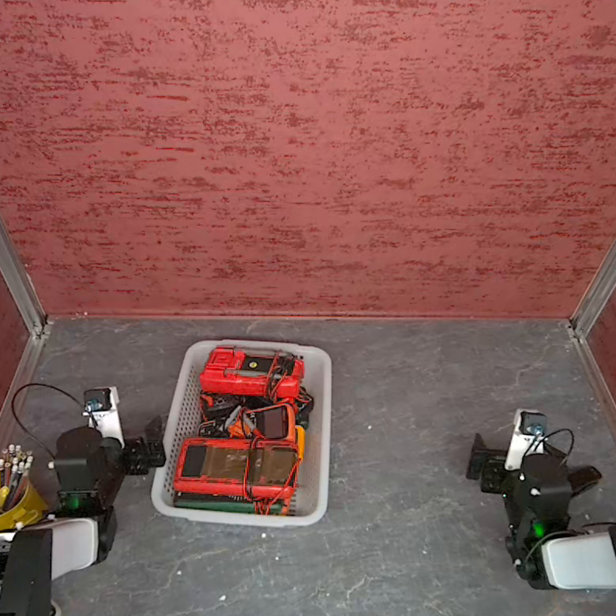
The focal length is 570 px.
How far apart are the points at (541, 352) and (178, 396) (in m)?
0.748
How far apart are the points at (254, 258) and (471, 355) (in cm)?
48.2
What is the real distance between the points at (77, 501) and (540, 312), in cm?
103.2
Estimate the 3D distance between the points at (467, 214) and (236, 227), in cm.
43.5
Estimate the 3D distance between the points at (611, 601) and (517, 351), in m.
0.504
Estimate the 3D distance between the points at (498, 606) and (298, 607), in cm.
30.3
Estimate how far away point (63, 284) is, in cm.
120.4
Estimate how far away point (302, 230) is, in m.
1.096
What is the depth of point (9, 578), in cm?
47.3
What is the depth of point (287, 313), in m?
1.270
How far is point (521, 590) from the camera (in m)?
0.881
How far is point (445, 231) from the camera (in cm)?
108.7
